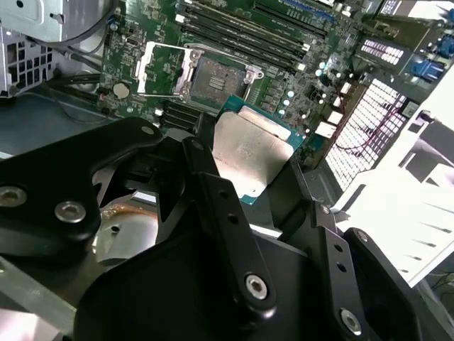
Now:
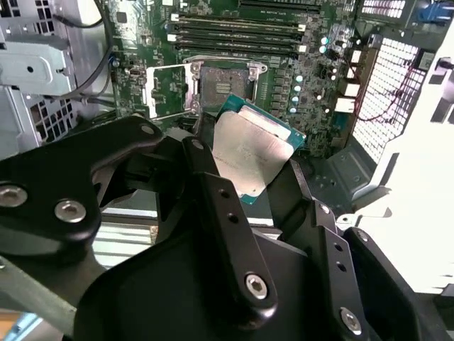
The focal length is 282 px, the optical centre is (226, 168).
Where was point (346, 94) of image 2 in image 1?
[329, 119]
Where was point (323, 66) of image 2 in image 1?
[314, 88]
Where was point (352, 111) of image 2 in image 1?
[330, 136]
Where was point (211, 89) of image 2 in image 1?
[204, 81]
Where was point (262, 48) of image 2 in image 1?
[263, 55]
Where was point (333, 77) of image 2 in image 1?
[320, 101]
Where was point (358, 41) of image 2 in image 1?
[351, 75]
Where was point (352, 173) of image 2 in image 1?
[319, 194]
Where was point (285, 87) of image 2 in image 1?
[275, 98]
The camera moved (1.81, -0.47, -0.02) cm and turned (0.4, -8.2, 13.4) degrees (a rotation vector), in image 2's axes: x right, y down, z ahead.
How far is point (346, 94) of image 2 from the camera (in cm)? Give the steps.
Match in image 1: (329, 119)
Lens distortion: small
Without the rotation = (329, 119) rotated by (-0.4, 8.2, -13.4) degrees = (362, 89)
Parallax in x = 362 - 346 = 16 px
Pixels from centre = 362 - 226 = 136 px
Depth = (focal length × move right - pixels from centre × move ahead) / parallax = (282 × 1.81 - 136 × (-0.02)) / 16 = (510.42 - (-2.72)) / 16 = 513.14 / 16 = 32.1 cm
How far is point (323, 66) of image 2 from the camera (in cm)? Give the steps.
Match in image 1: (314, 88)
Lens distortion: small
Without the rotation = (314, 88) rotated by (-0.4, 8.2, -13.4) degrees = (338, 62)
Parallax in x = 338 - 323 = 15 px
Pixels from centre = 338 - 226 = 112 px
Depth = (focal length × move right - pixels from centre × move ahead) / parallax = (282 × 1.81 - 112 × (-0.02)) / 15 = (510.42 - (-2.24)) / 15 = 512.66 / 15 = 34.2 cm
